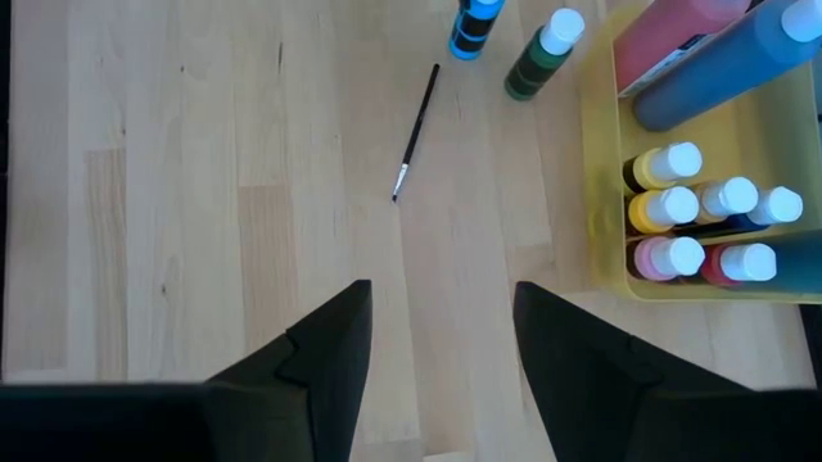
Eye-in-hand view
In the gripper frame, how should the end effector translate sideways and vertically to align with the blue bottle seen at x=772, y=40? Shift 0.235 metres right and 0.076 metres up.
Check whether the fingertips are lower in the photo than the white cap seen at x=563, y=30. Yes.
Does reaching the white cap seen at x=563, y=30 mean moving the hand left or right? Right!
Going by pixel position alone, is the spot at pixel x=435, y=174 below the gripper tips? No.
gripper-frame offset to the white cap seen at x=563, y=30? Go 0.104 metres right, 0.086 metres up and 0.247 metres forward.
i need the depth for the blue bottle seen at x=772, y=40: It's about 0.280 metres away.
